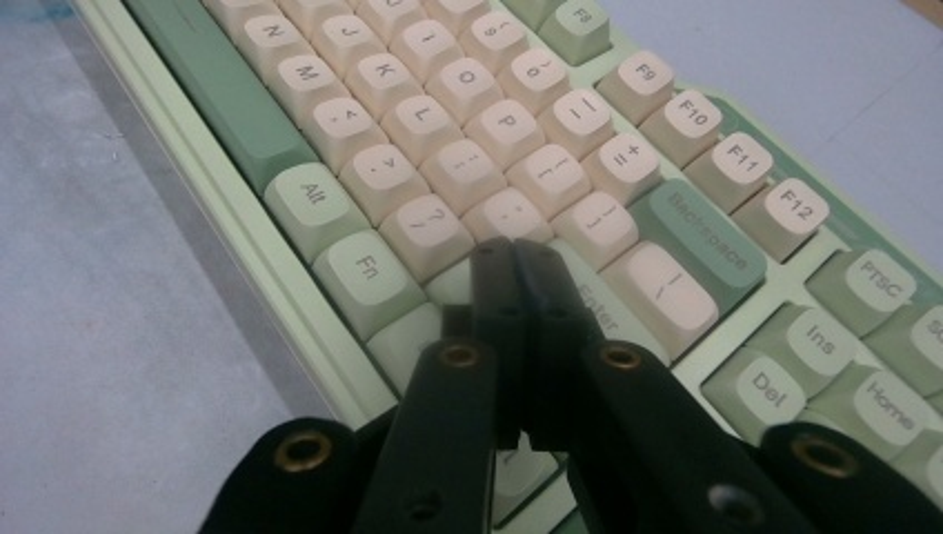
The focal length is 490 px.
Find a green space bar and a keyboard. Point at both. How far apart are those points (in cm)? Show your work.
Green space bar: at (254, 127), depth ≈ 12.2 cm
Keyboard: at (388, 130), depth ≈ 13.2 cm
Offset in the image plane ≈ 3.2 cm
Depth offset = 13.2 − 12.2 = 1.0 cm
Straight-line distance = √(offset in the image plane² + depth offset²) = √(3.2² + 1.0²) = 3.4 cm
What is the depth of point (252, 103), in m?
0.126
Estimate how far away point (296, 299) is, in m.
0.110
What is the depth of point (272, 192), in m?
0.117
